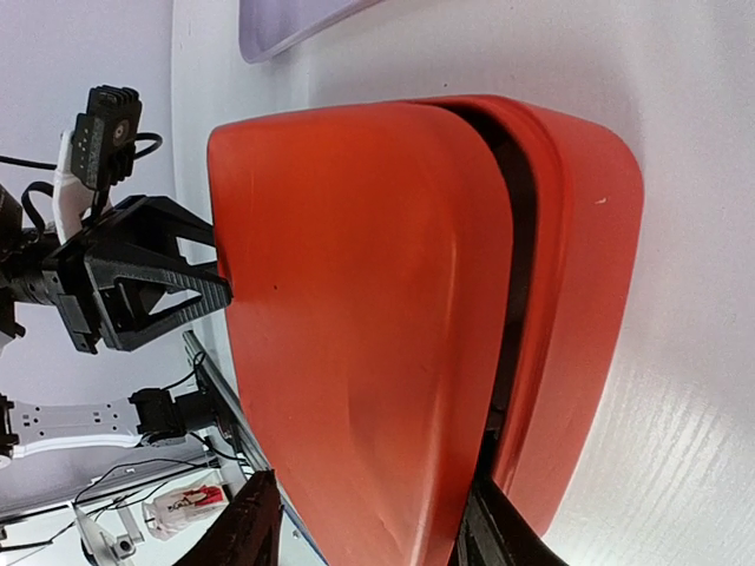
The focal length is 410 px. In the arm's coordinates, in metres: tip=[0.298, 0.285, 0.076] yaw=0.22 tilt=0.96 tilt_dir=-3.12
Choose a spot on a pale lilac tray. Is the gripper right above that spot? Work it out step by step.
Pale lilac tray: at (274, 24)
Going straight down, the gripper lands at: (383, 481)
Offset right in the image ≈ -0.212 m
Offset up in the image ≈ 0.185 m
Image right, in the arm's axes = (cos(yaw), sin(yaw)) = (cos(0.22), sin(0.22)) = (0.976, 0.218)
Image up, in the arm's axes = (-sin(yaw), cos(yaw)) = (-0.218, 0.976)
Move = offset right × image right + offset up × image up = -0.212 × (0.976, 0.218) + 0.185 × (-0.218, 0.976) = (-0.247, 0.134) m
Target = tip + move = (0.298, 0.285) + (-0.247, 0.134) = (0.051, 0.419) m
Distance to move = √((-0.247)² + 0.134²) = 0.281 m
Lined up (within 0.02 m)? 0.281 ≥ 0.02, so no
